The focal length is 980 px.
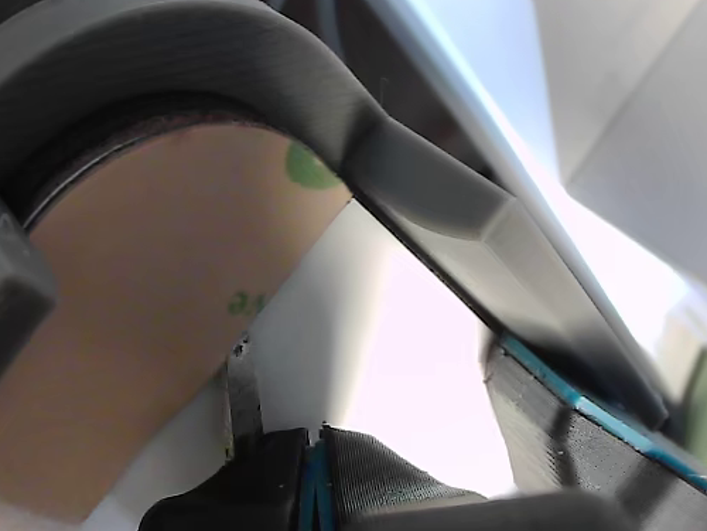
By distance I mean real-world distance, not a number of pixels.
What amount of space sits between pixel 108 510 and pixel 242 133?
50 mm

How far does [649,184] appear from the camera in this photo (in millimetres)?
312

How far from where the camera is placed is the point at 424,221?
110 mm

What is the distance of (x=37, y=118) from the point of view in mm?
87

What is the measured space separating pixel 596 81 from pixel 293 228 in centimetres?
22.6

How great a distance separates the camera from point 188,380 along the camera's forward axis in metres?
0.109

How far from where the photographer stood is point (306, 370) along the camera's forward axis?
0.123 metres

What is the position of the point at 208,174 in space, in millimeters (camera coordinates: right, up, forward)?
(-14, 9, 95)

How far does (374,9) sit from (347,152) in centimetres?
14.0

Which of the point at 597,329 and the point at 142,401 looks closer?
the point at 142,401

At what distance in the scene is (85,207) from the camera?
87 millimetres

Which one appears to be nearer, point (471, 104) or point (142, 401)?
point (142, 401)

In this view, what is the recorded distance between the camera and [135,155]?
3.45 inches

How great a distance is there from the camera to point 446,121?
284 millimetres

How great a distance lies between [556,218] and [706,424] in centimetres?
22.3

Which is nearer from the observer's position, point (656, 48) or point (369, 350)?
point (369, 350)

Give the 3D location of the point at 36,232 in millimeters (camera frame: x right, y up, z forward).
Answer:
(-29, 3, 84)

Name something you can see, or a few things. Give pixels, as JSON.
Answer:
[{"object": "protective film", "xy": [150, 322]}]
